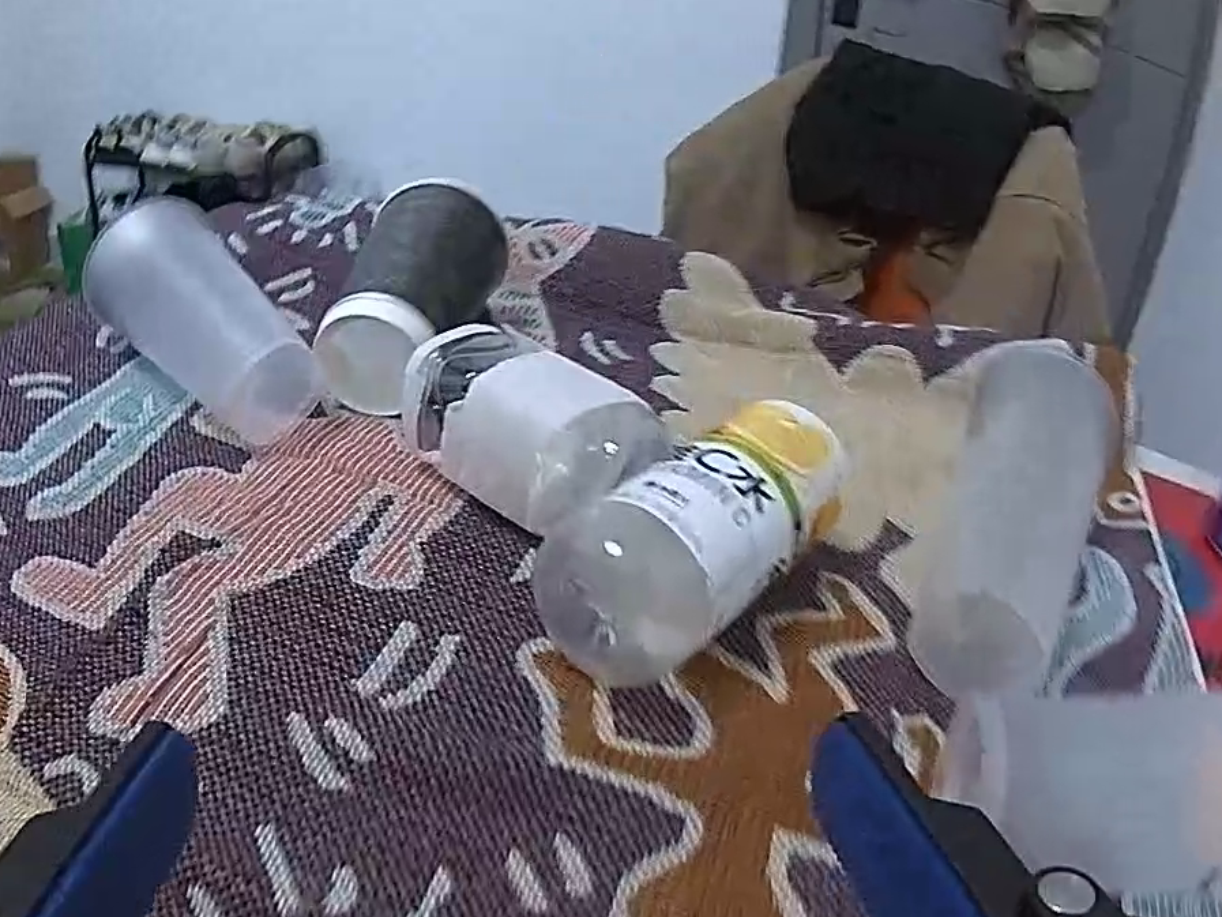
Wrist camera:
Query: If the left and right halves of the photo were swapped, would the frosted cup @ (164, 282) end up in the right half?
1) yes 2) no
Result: 1
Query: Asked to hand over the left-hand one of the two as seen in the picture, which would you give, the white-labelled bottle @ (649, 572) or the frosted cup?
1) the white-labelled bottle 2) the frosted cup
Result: 2
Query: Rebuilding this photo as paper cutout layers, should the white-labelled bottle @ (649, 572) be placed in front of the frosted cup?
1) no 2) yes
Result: 2
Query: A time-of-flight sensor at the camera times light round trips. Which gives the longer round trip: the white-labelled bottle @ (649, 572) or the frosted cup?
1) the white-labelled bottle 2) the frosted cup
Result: 2
